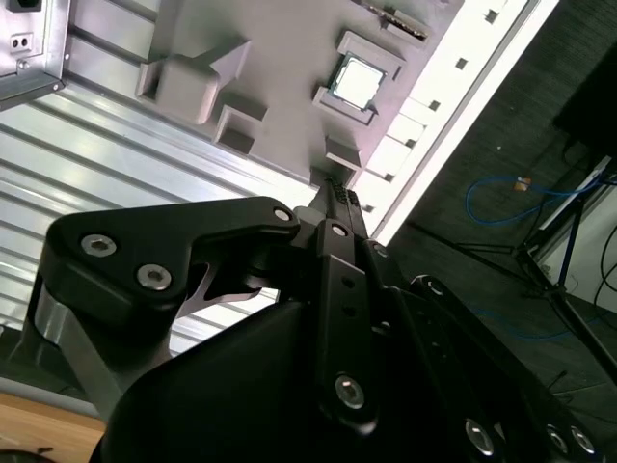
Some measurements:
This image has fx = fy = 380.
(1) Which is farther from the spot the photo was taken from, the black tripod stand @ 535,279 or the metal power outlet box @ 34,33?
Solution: The black tripod stand.
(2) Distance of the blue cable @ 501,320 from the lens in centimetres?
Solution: About 161.9 centimetres.
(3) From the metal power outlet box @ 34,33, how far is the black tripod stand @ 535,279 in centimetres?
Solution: About 128.7 centimetres.
